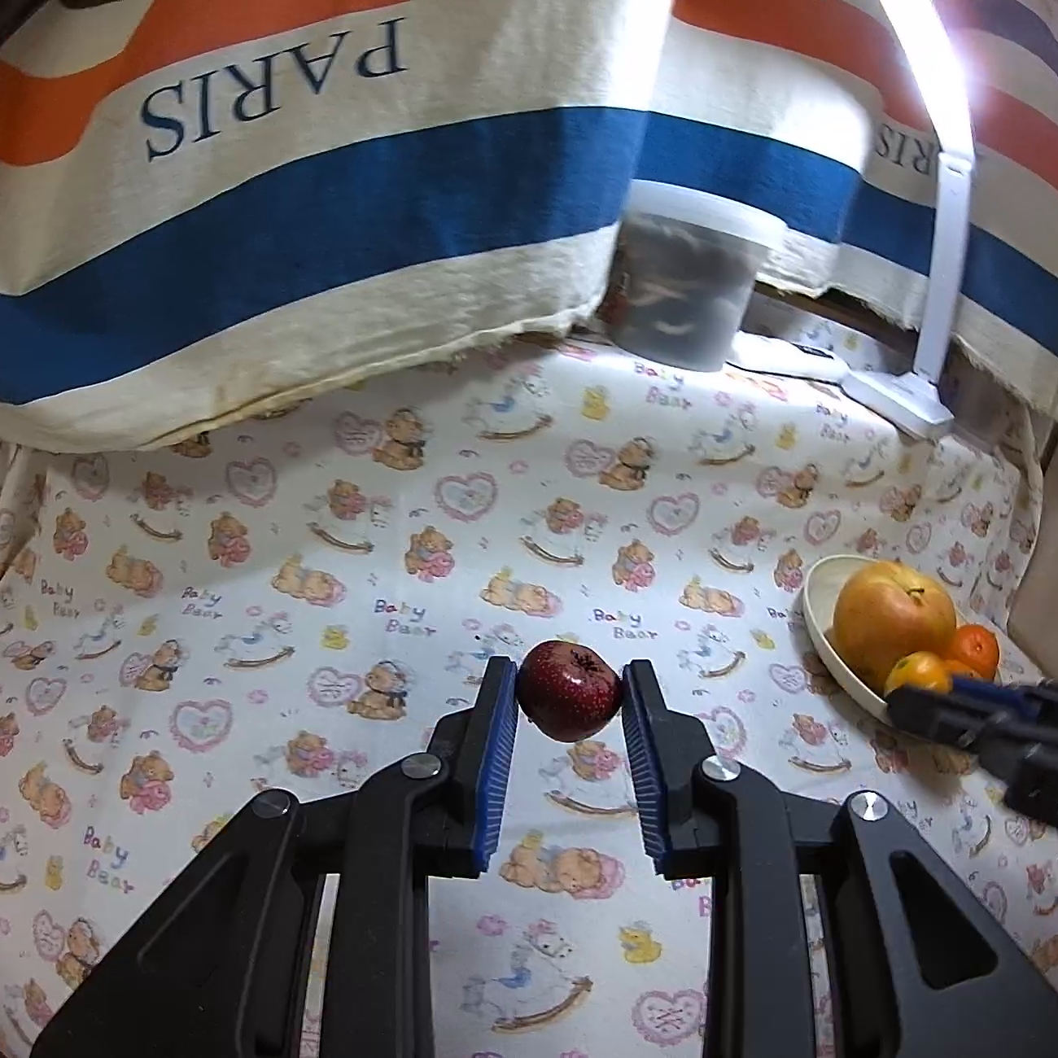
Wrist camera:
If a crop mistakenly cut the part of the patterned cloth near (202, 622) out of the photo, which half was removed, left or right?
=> left
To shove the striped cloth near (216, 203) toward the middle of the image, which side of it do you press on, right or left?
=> left
